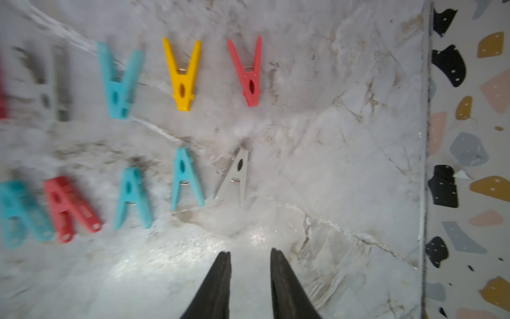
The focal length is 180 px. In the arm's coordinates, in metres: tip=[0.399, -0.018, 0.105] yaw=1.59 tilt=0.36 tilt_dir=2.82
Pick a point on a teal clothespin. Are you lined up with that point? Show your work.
Teal clothespin: pixel (183, 165)
Going straight down, the gripper lands at: (241, 199)
Error right in the picture ≈ -0.053 m
Error up in the picture ≈ 0.036 m
Picture right, in the arm's axes = (cos(yaw), sin(yaw)) = (cos(1.59), sin(1.59)) = (-0.019, 1.000)
Picture up, in the arm's axes = (-sin(yaw), cos(yaw)) = (-1.000, -0.019)
Move = error right × picture right + error up × picture up = -0.053 × (-0.019, 1.000) + 0.036 × (-1.000, -0.019) = (-0.035, -0.054) m
Target = tip + move = (0.399, -0.018) + (-0.035, -0.054) = (0.364, -0.072) m
Distance to move = √((-0.035)² + (-0.054)²) = 0.064 m
Lined up (within 0.02 m)? 0.064 ≥ 0.02, so no
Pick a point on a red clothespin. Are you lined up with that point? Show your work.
Red clothespin: pixel (248, 78)
Going straight down, the gripper lands at: (241, 199)
Error right in the picture ≈ 0.006 m
Error up in the picture ≈ 0.108 m
Picture right, in the arm's axes = (cos(yaw), sin(yaw)) = (cos(1.59), sin(1.59)) = (-0.019, 1.000)
Picture up, in the arm's axes = (-sin(yaw), cos(yaw)) = (-1.000, -0.019)
Move = error right × picture right + error up × picture up = 0.006 × (-0.019, 1.000) + 0.108 × (-1.000, -0.019) = (-0.108, 0.004) m
Target = tip + move = (0.399, -0.018) + (-0.108, 0.004) = (0.291, -0.014) m
Distance to move = √((-0.108)² + 0.004²) = 0.108 m
Lined up (within 0.02 m)? 0.108 ≥ 0.02, so no
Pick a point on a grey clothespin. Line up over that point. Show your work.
Grey clothespin: pixel (236, 175)
Going straight down, the gripper lands at: (241, 199)
Error right in the picture ≈ -0.005 m
Error up in the picture ≈ 0.025 m
Picture right, in the arm's axes = (cos(yaw), sin(yaw)) = (cos(1.59), sin(1.59)) = (-0.019, 1.000)
Picture up, in the arm's axes = (-sin(yaw), cos(yaw)) = (-1.000, -0.019)
Move = error right × picture right + error up × picture up = -0.005 × (-0.019, 1.000) + 0.025 × (-1.000, -0.019) = (-0.025, -0.005) m
Target = tip + move = (0.399, -0.018) + (-0.025, -0.005) = (0.374, -0.023) m
Distance to move = √((-0.025)² + (-0.005)²) = 0.025 m
Lined up before the move (within 0.02 m)? 0.025 ≥ 0.02, so no
